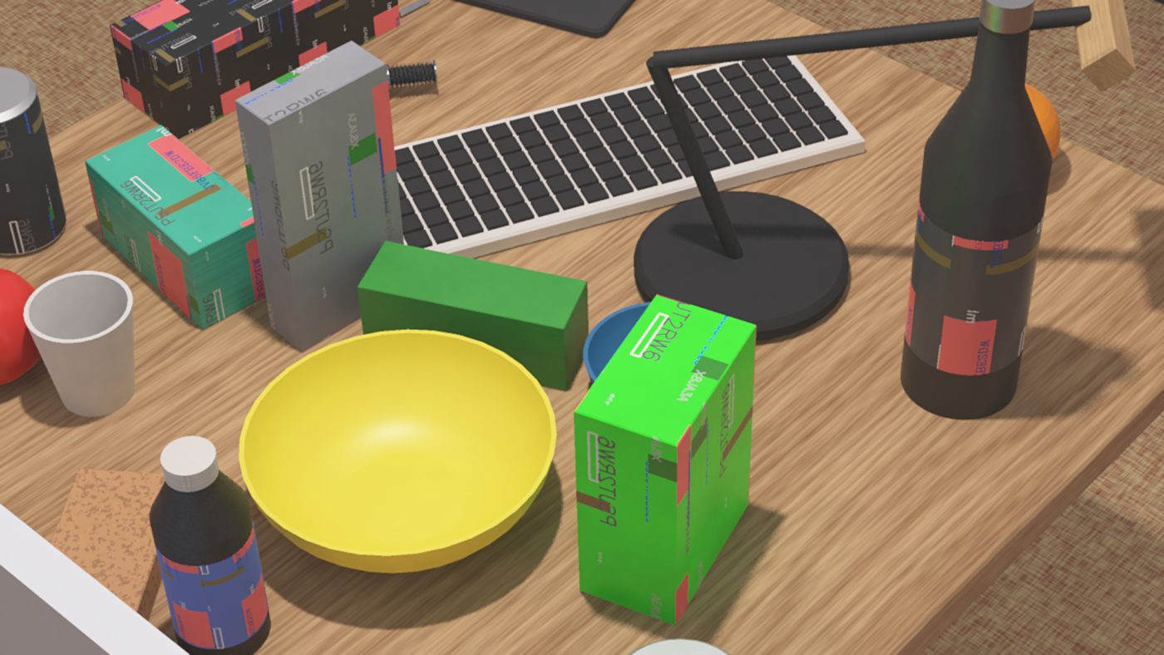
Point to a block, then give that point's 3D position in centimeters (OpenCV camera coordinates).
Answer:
[480, 307], at (-6.6, -1.3, 141.2)

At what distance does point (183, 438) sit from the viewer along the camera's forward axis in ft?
3.94

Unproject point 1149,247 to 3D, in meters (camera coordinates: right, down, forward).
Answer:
(0.397, -0.056, 1.528)

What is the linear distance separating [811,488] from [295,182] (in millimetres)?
377

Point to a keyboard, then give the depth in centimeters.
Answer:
[614,156], 159.4 centimeters

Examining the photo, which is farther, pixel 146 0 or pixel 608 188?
pixel 146 0

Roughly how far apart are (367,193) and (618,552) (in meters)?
0.32

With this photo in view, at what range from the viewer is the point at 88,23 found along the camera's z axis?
2831mm

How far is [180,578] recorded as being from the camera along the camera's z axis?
1221 millimetres

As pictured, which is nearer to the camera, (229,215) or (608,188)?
(229,215)

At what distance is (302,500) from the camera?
4.425 ft

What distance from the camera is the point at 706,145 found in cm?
159.6

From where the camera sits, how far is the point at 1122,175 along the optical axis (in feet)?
5.21

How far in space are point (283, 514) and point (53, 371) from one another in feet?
0.64

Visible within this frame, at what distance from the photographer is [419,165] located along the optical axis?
159.1 cm

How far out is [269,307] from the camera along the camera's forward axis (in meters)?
1.47

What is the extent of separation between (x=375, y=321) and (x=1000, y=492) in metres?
0.42

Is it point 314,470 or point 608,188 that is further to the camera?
point 608,188

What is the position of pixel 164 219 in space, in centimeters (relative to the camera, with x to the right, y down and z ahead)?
(-28.1, -7.3, 146.6)
